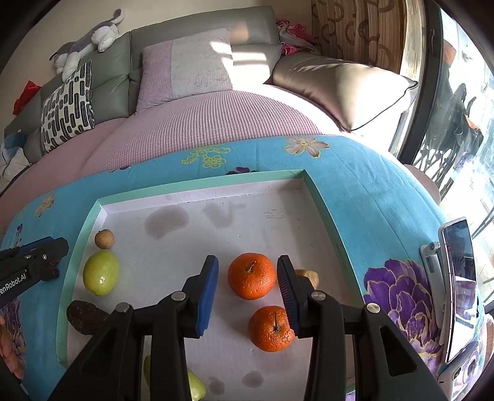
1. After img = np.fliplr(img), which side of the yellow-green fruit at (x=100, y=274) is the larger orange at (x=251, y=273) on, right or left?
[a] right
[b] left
[b]
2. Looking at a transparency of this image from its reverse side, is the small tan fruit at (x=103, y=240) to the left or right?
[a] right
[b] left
[a]
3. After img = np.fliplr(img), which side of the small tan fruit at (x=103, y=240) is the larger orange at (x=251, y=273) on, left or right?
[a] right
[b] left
[b]
